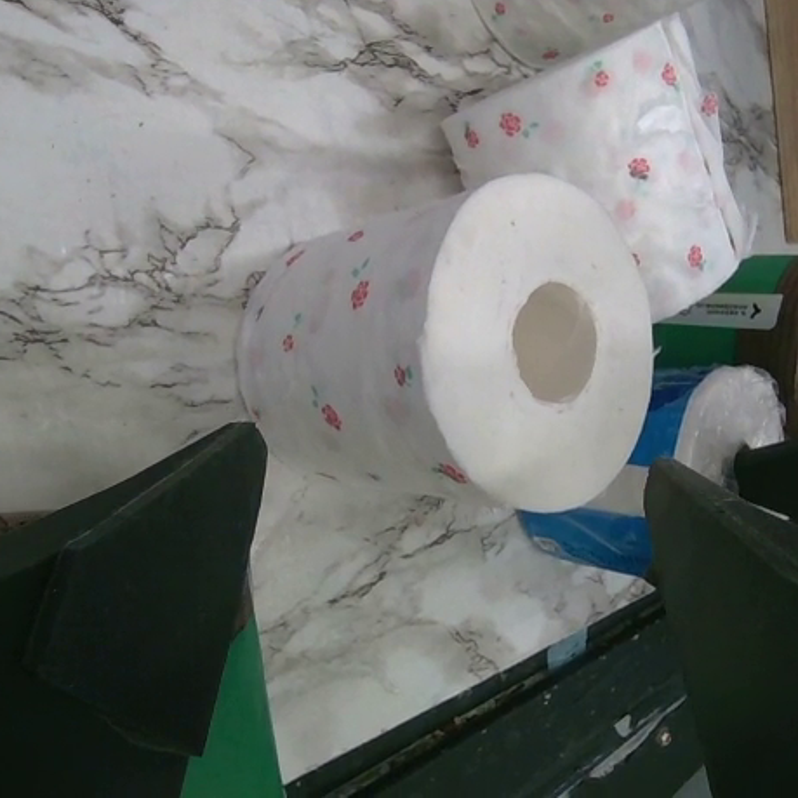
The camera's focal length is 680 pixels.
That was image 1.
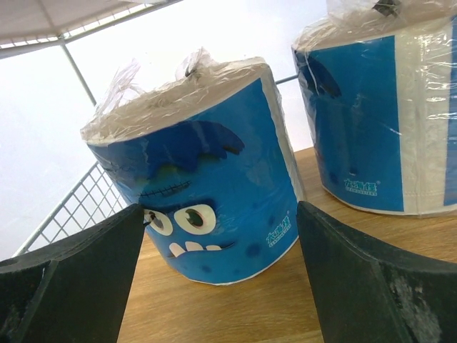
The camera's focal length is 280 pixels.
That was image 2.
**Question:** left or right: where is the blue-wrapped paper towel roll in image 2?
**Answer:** right

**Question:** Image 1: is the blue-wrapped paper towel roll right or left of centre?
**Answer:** right

